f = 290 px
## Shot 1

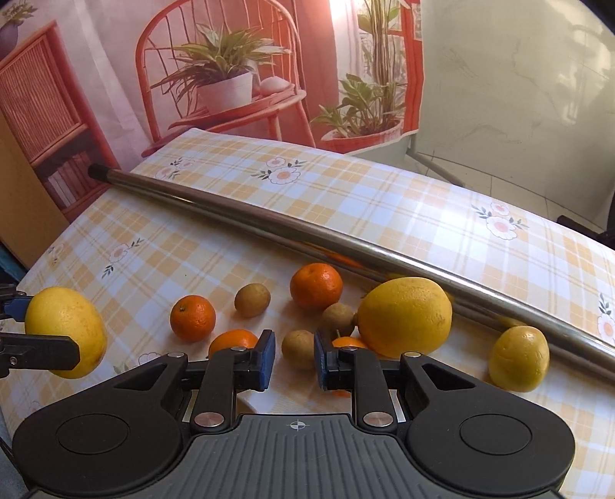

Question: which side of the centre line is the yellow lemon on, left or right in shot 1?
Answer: right

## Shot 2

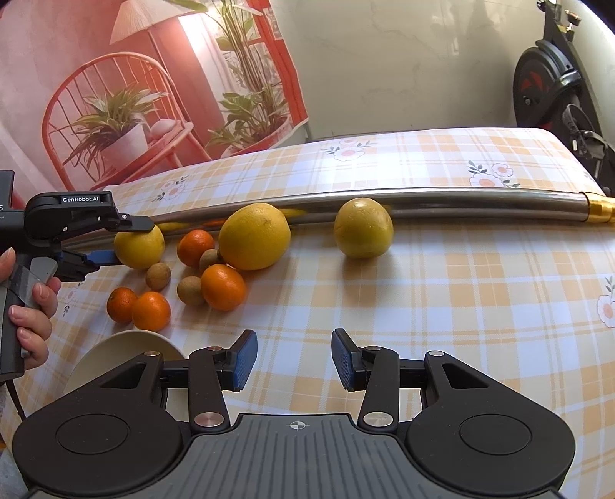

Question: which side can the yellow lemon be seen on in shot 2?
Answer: left

